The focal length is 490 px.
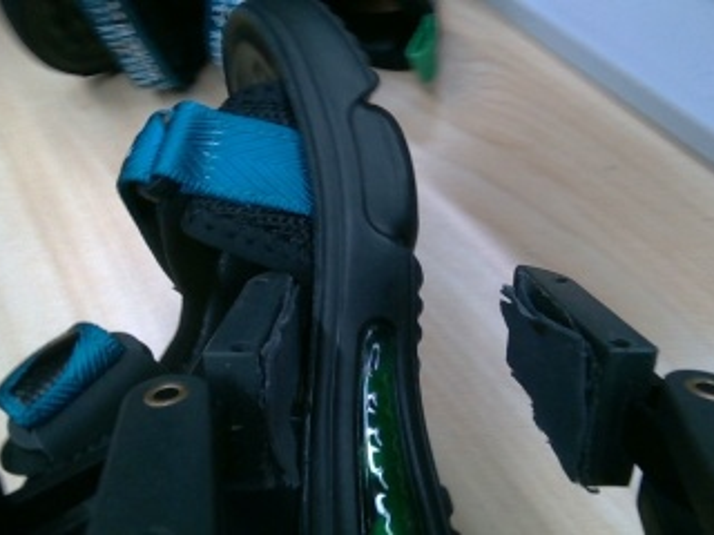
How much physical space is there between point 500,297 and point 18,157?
22.3cm

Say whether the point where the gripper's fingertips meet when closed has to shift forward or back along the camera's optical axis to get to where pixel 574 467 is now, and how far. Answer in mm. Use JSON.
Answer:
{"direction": "back", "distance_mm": 35}

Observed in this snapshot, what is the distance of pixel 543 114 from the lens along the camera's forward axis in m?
0.197

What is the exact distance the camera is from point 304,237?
3.83 inches

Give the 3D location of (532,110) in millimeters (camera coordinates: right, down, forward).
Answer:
(72, -65, 198)

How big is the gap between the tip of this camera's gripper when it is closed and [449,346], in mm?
60

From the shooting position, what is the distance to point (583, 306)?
81 mm

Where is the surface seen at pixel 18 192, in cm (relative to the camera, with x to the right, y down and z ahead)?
(-15.0, -3.3, 21.6)

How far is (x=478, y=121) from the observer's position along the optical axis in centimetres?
20.0

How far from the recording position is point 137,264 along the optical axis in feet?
0.634

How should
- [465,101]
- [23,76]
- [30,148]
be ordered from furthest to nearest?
1. [23,76]
2. [30,148]
3. [465,101]

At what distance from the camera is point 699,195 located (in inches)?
6.85

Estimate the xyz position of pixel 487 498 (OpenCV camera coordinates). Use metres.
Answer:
(0.039, 0.069, 0.144)

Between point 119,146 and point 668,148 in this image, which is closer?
point 668,148

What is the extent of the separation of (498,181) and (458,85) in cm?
5.1

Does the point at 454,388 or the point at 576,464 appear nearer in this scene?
the point at 576,464

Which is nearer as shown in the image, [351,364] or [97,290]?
[351,364]

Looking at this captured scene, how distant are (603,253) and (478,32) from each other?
0.118 meters

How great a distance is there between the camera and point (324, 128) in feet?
0.320

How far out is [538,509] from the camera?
0.141 meters

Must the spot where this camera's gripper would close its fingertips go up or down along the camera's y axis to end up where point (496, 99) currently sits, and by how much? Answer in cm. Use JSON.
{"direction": "up", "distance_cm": 7.8}

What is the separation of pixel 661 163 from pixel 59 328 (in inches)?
9.37

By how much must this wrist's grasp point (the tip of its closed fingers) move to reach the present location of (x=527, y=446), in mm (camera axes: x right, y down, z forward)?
(42, 49, 36)

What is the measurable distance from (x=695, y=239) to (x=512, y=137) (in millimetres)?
76

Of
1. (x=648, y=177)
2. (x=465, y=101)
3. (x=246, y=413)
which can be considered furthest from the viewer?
(x=465, y=101)

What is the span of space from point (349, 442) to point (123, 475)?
1.57 inches

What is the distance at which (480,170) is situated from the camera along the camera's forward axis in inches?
7.48
